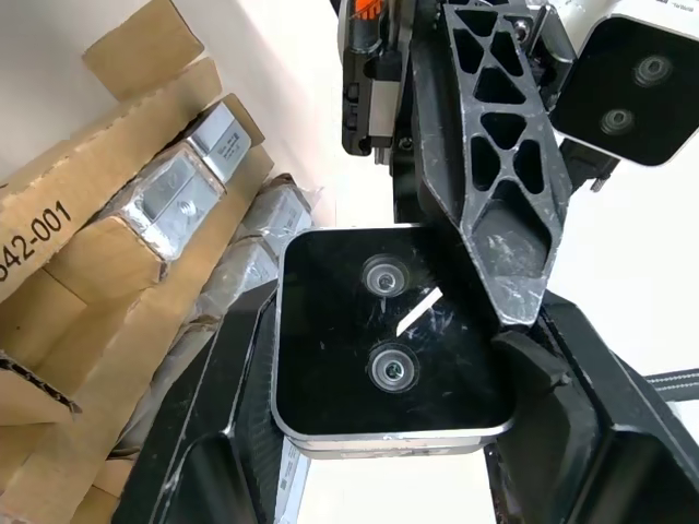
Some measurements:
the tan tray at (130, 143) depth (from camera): 15.6 centimetres
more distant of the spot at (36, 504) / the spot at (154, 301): The spot at (154, 301)
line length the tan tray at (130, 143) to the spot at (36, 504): 11.5 centimetres
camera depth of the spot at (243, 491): 6.2 centimetres
